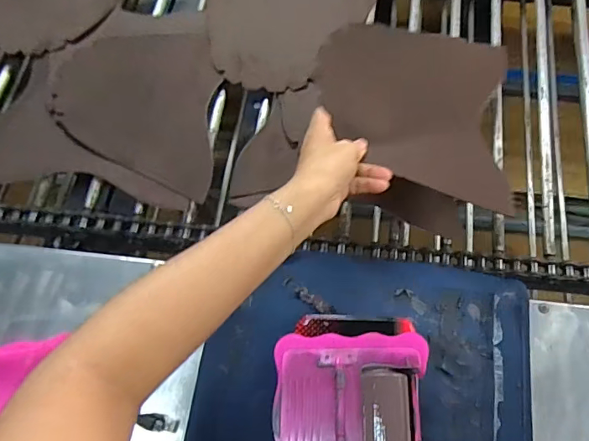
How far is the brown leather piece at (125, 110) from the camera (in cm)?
57.5
